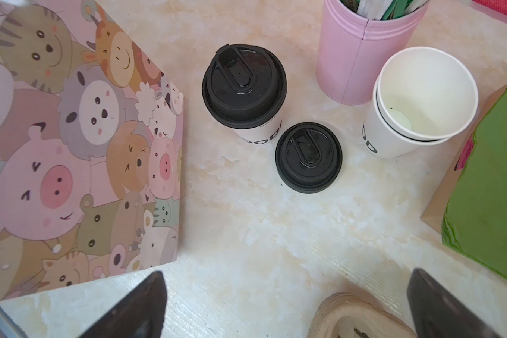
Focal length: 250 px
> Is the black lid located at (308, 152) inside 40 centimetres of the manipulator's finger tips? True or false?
True
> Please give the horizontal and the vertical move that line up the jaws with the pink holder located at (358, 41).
Right: 7.3 centimetres, up: 5.8 centimetres
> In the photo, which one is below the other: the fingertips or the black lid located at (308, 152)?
The fingertips
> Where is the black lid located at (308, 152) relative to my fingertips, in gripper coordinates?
Right: 3.3 centimetres, down: 7.1 centimetres, forward: 22.1 centimetres
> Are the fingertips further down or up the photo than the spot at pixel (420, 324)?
Up
